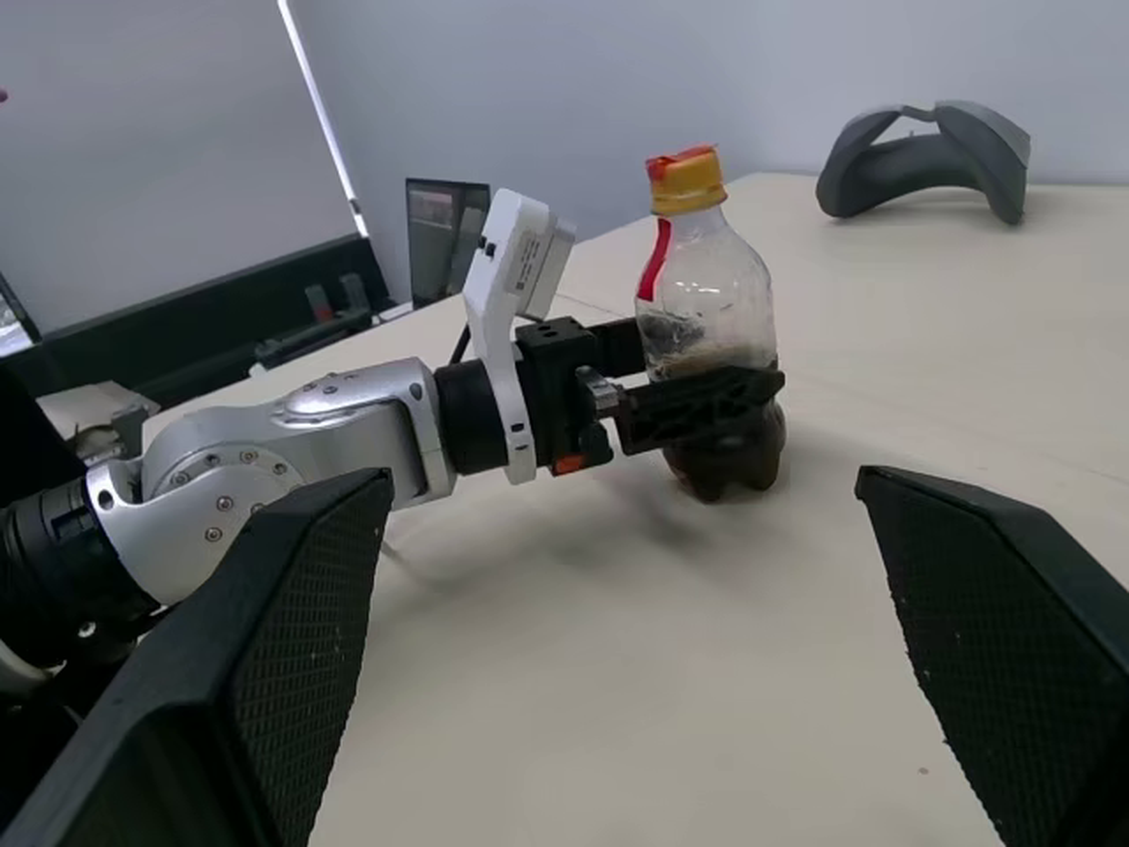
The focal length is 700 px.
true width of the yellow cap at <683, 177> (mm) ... 28
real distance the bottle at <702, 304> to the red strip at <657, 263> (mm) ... 27
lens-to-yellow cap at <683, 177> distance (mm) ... 278
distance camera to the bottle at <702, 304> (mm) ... 289
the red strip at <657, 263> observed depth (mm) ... 297
